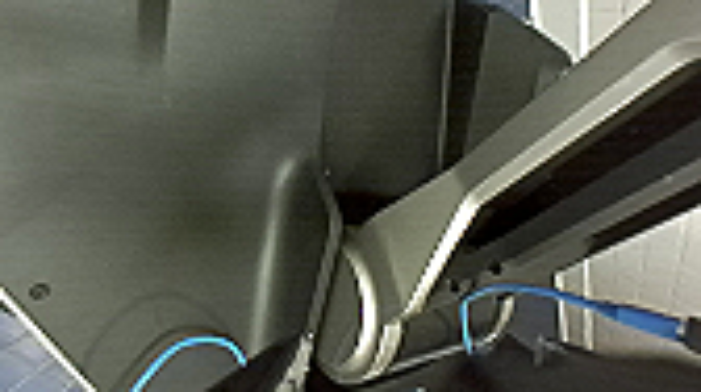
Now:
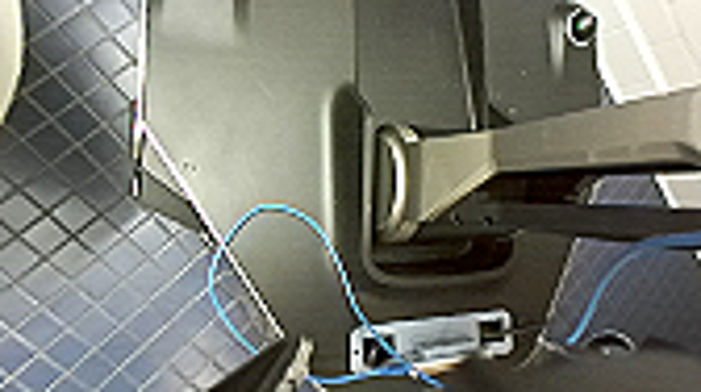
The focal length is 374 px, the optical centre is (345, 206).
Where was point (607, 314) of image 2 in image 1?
hidden
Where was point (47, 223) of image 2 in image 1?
out of view
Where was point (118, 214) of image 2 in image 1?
out of view
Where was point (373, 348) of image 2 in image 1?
out of view
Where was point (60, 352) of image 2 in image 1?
out of view
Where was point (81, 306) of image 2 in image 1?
out of view
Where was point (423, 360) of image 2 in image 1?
out of view
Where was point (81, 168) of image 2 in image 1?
out of view
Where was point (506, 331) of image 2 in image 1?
out of view
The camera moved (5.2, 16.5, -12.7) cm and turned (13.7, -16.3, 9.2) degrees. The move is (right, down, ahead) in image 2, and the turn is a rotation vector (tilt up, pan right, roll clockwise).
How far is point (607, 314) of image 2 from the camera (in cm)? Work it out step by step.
Match in image 1: hidden, so can't triangulate
Depth by eye ≈ 104.9 cm
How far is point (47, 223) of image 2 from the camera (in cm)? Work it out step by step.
Match in image 1: out of view, so can't triangulate
Depth by eye ≈ 57.6 cm
